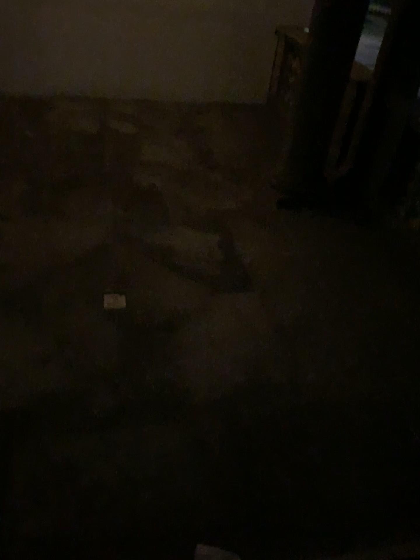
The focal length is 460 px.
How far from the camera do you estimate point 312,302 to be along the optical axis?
3.20 m

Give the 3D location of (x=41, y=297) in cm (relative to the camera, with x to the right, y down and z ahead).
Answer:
(-107, 15, 295)

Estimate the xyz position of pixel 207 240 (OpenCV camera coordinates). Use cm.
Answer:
(-1, -27, 370)

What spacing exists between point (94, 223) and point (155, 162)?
52.6 inches

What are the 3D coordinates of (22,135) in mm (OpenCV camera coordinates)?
(-1997, -1475, 4930)

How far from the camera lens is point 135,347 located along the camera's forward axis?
2.70 m

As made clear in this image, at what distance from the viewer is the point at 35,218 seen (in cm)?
371

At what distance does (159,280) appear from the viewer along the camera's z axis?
127 inches

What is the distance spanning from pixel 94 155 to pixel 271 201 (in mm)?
1881

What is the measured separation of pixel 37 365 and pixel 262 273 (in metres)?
1.68

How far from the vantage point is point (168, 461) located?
214 centimetres

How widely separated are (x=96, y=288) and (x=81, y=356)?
61 centimetres

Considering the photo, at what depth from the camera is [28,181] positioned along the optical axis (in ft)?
13.7

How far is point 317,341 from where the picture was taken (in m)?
2.90

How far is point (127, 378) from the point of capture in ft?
8.24

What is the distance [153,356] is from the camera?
266 cm

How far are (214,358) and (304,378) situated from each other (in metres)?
0.53
